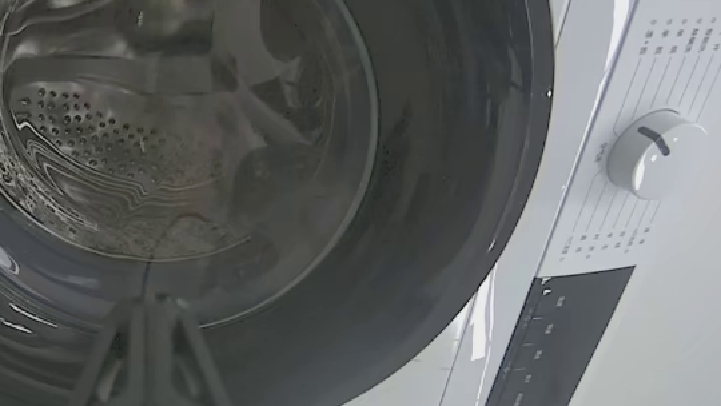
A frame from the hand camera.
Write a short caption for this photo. Close view of a front-loading washing machine
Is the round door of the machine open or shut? The round door looks shut.
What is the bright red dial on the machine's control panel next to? The dial is white, not red, and it sits beside a dark panel and printed labels.
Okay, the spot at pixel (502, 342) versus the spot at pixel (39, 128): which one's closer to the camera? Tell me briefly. It looks like the spot at pixel (39, 128) is nearer.
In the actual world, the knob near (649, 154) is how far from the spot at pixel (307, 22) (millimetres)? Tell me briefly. Estimated: 244 millimetres.
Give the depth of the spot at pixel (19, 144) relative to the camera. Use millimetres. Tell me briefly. Roughly 450 millimetres.
